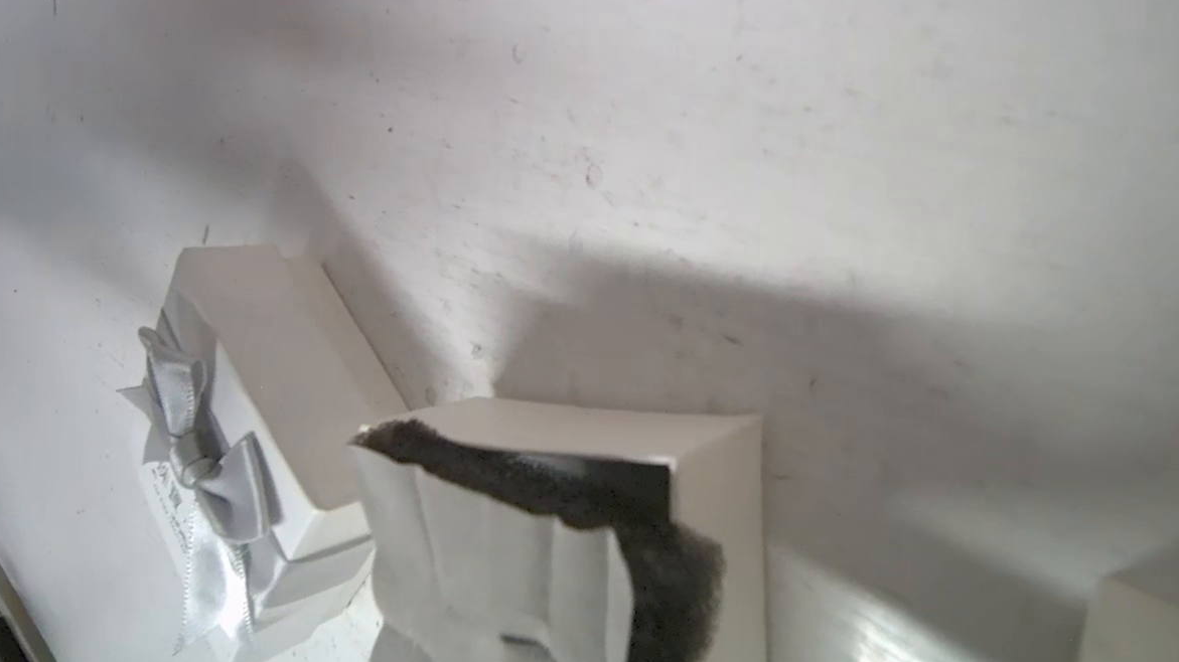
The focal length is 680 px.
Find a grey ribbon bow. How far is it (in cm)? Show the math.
Pixel: (225, 479)
Endpoints: (174, 341), (238, 635)
Size in pixels = √((238 - 174)² + (635 - 341)²) = 301 px
Real size ≈ 6.7 cm
Depth = focal length · real size / size in pixels = 680 · 6.7 / 301 = 15.1 cm
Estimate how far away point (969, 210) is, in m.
0.097
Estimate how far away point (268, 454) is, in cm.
14.9
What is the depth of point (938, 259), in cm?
9.9
